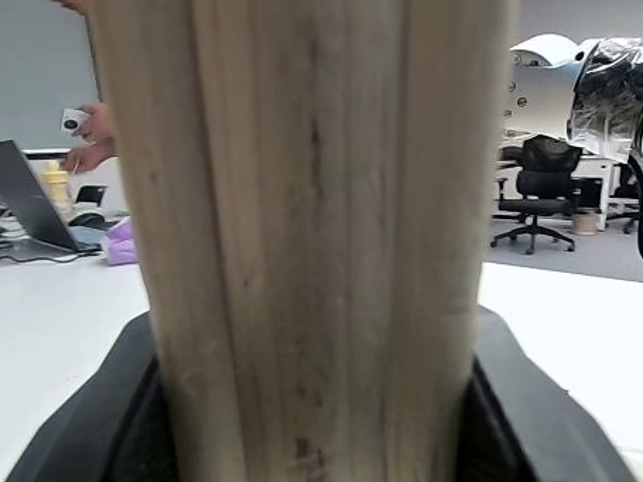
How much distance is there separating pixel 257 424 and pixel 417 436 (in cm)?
2.4

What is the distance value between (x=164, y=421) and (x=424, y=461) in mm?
40

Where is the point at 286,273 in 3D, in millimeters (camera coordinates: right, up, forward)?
(-5, -4, 55)

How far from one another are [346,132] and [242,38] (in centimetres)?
1.5

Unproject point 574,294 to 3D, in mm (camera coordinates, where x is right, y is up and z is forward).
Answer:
(283, -61, 492)

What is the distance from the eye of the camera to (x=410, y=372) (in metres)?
0.060

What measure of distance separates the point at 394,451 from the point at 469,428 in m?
0.011

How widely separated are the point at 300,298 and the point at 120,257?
71.3 cm

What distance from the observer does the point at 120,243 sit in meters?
0.699

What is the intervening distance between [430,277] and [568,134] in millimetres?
327

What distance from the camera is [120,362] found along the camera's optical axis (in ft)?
0.214

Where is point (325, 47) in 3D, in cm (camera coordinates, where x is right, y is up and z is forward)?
(0.0, 2.1, 4.8)

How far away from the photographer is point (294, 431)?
0.199 feet

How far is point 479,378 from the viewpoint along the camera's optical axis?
63 millimetres

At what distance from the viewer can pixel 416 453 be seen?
0.064 meters

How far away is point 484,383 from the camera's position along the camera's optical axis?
62 mm

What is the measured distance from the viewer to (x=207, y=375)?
5.9 centimetres

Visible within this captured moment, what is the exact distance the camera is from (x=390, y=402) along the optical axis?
0.061m
